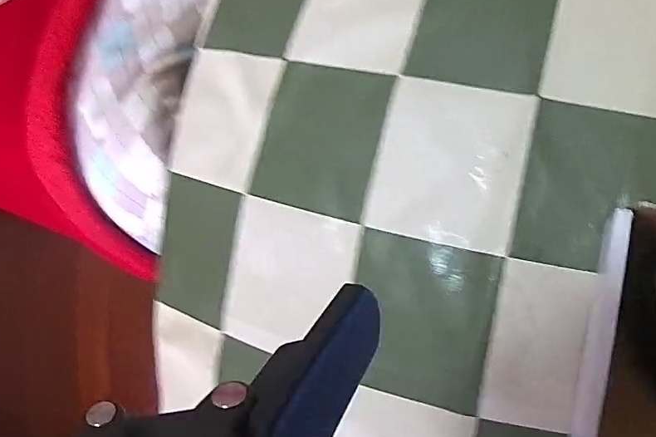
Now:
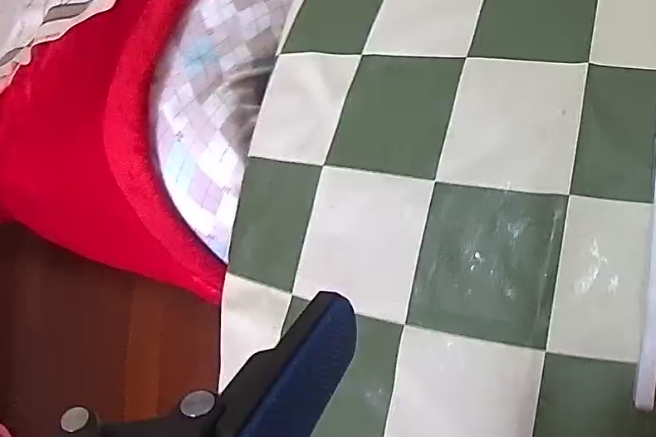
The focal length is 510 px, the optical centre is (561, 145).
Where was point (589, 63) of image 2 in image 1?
[539, 96]
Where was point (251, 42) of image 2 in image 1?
[173, 24]
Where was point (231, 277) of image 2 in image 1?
[161, 305]
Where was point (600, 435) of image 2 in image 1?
out of view
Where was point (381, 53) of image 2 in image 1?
[307, 61]
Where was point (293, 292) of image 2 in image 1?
[222, 329]
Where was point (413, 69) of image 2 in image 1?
[342, 84]
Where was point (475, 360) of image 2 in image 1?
[407, 419]
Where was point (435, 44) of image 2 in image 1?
[366, 55]
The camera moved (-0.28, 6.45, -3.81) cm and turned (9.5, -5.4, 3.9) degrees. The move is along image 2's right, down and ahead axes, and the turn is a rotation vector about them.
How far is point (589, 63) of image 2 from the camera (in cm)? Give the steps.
Same point in image 1: (539, 96)
Lens distortion: small
With the camera's turn undone = (539, 96) rotated by (-9.5, 5.4, -3.9) degrees = (587, 181)
Disparity in y = 181 - 63 = 118 px
Pixels from centre = 181 - 145 = 36 px
Depth = (focal length · move down - pixels from centre · move ahead) / disparity = (510 · 6.45 - 36 · (-3.81)) / 118 = (3289.5 - (-137.16)) / 118 = 3426.66 / 118 = 29.0 cm
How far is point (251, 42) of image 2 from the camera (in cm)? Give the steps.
Same point in image 1: (173, 24)
Lens distortion: too large to triangulate
Depth ≈ 34.8 cm
